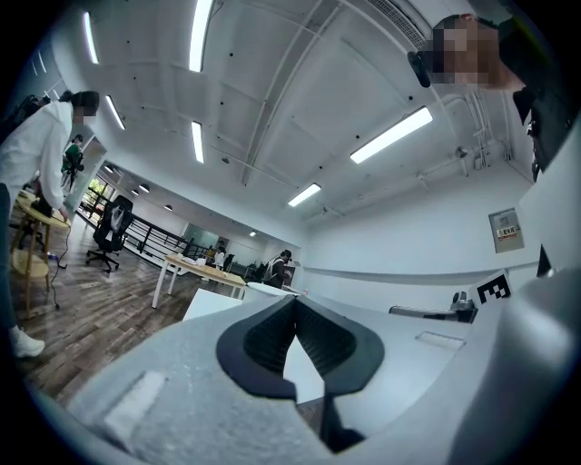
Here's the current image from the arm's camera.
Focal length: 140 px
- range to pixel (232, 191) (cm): 393.2
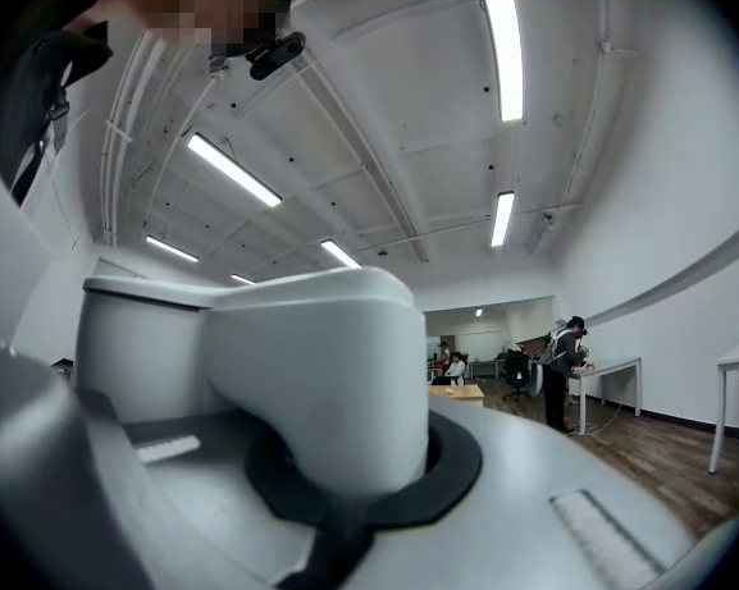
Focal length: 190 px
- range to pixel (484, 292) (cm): 355.1
